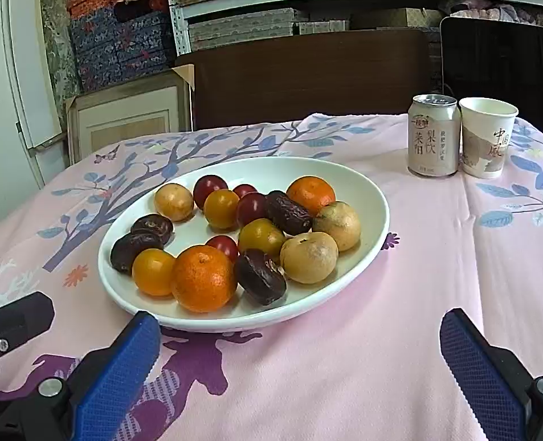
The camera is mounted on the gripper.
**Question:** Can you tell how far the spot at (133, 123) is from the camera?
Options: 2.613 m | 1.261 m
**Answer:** 1.261 m

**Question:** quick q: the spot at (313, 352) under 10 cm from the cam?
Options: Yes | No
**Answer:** No

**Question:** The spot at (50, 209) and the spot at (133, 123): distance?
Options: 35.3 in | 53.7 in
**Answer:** 35.3 in

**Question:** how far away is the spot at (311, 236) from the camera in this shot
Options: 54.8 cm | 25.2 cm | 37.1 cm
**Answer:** 25.2 cm

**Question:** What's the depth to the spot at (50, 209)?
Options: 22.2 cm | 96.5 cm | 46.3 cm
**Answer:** 46.3 cm

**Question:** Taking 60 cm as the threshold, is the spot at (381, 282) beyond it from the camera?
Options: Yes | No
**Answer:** No

